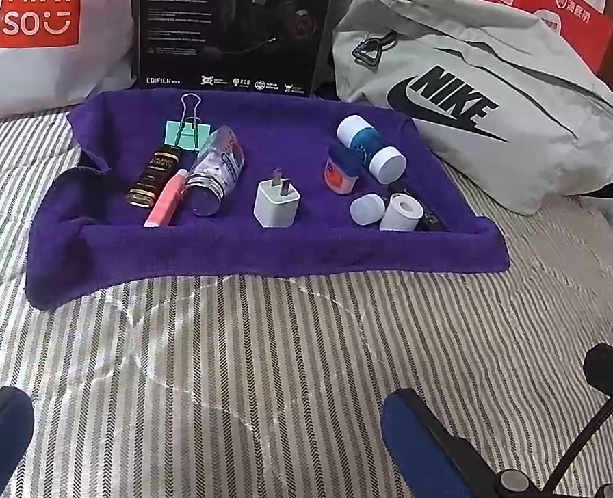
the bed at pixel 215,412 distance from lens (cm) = 22
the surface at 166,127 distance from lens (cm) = 39
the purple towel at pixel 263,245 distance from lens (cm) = 27
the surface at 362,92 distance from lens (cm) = 48
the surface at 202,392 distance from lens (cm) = 22
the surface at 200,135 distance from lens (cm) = 37
